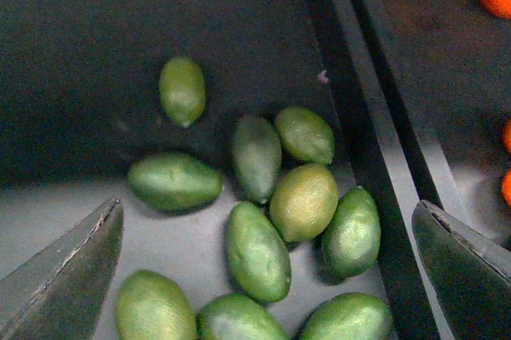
Hey, is the black divider located at 354,118 within 0.5m of your fingertips right now? Return a boolean.
True
